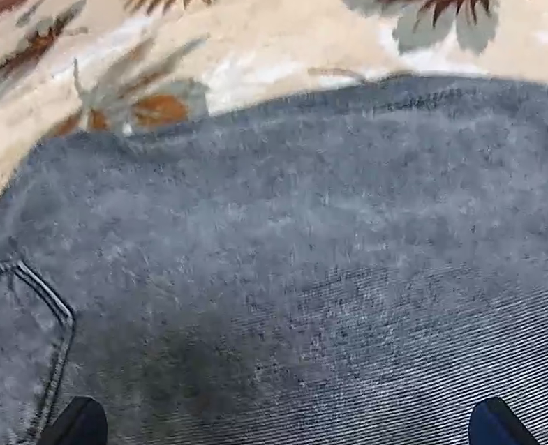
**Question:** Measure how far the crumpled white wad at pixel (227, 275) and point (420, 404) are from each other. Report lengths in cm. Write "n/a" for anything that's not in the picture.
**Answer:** n/a

**Question:** Where in the image do you see the pants, and how far from the camera (in cm)? Write "n/a" for anything that's not in the picture.
**Answer:** (287, 302), 16.2 centimetres

**Question:** point (243, 95) further than 20 centimetres from cam
Reply YES or NO.
**Answer:** YES

**Question:** What is the distance between the camera and point (58, 27)? Report lengths in cm.
**Answer:** 37.5 centimetres

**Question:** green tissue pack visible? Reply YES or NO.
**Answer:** NO

